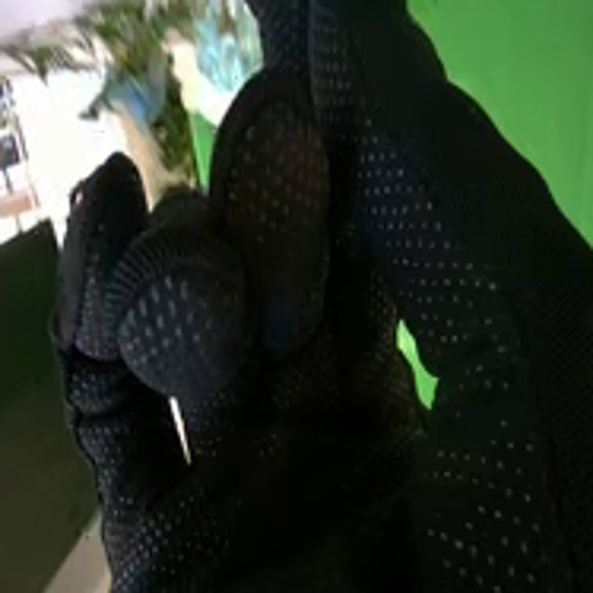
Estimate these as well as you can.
Prompt: Determine whether the surface at (x=1, y=296) is positioned farther from the camera than the surface at (x=537, y=96).
Response: no

Prompt: In the actual world, the surface at (x=1, y=296) is how far from the surface at (x=77, y=508)? Round it. Don't use digits.
Response: twenty-six centimetres

Prompt: Has the surface at (x=20, y=385) got more than 100 centimetres of space between it and the camera?
Response: no

Prompt: How far is the surface at (x=512, y=39) from where the picture was taken? Round it. Don't use digits.
Response: seventy-two centimetres

